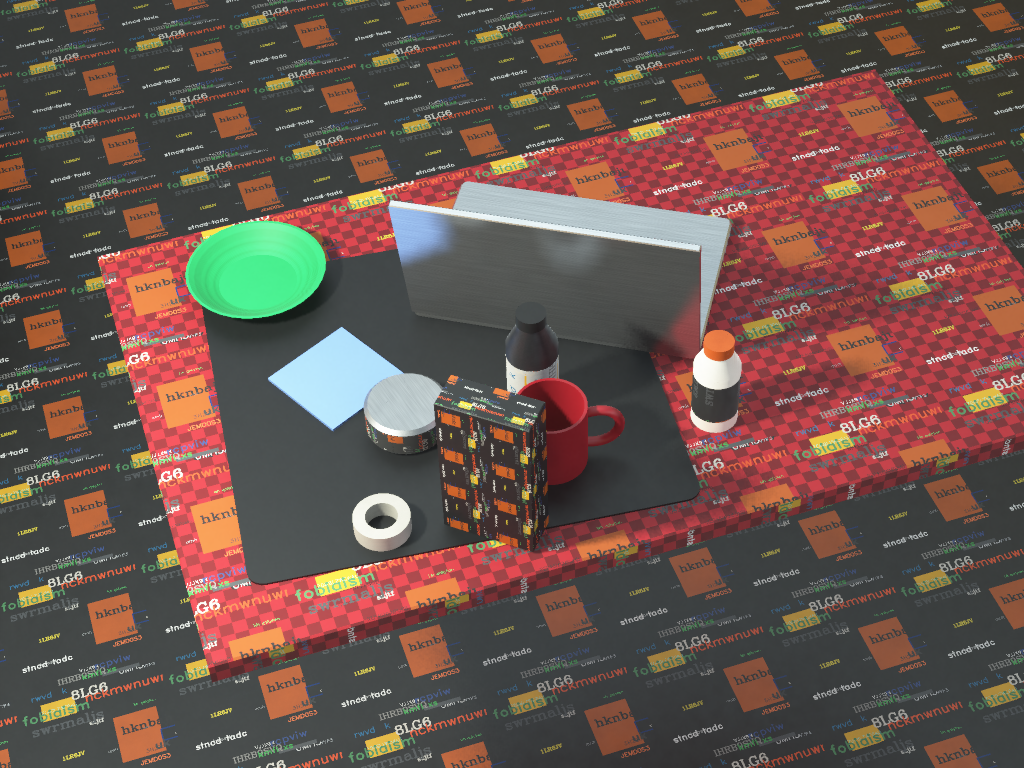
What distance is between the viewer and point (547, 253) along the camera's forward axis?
6.205ft

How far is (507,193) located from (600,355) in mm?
260

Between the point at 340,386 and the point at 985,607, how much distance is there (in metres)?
1.123

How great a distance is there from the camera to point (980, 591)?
8.824ft

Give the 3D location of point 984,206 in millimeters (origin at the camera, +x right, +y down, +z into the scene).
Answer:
(790, -297, 3222)

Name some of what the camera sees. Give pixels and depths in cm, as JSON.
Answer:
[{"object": "mug", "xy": [572, 419], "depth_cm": 191.2}]

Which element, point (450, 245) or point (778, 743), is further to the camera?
point (778, 743)

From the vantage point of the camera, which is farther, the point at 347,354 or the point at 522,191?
the point at 522,191

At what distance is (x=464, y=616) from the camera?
2686mm

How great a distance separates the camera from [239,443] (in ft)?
6.363

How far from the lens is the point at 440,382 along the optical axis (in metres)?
1.988

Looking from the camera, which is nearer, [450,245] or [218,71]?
[450,245]

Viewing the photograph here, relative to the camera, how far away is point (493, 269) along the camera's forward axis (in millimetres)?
1939

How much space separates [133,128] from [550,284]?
1.684 m

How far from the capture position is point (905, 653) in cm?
262.3

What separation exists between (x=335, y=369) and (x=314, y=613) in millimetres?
306

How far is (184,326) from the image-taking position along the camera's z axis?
2.057 metres

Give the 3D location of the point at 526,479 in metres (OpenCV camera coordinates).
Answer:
(0.013, 0.087, 1.757)
